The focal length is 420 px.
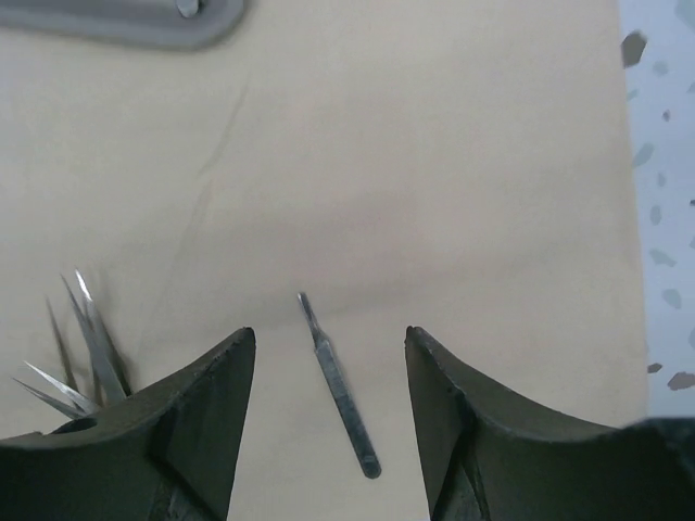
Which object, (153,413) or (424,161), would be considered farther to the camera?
(424,161)

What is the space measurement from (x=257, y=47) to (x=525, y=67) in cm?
14.1

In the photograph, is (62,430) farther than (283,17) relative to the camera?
No

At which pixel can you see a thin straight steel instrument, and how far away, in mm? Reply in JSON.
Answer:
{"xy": [339, 385], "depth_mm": 246}

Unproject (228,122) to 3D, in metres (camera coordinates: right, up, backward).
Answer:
(-0.066, 0.074, -0.220)

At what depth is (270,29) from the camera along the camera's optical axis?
0.214 m

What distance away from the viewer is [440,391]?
0.096m

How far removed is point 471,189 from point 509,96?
2.10 inches

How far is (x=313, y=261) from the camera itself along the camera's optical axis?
234 mm

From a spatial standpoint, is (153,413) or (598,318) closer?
(153,413)

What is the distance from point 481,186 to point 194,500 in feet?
0.660

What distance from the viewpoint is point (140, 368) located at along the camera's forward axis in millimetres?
237

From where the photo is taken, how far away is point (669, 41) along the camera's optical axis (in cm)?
22.8

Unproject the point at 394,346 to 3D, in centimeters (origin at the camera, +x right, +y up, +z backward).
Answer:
(2.3, -4.8, -24.4)

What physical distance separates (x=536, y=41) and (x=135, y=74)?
0.210 m

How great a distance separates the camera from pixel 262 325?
0.237 m

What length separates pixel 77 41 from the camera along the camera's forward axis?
0.209m

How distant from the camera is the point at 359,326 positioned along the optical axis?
0.791ft
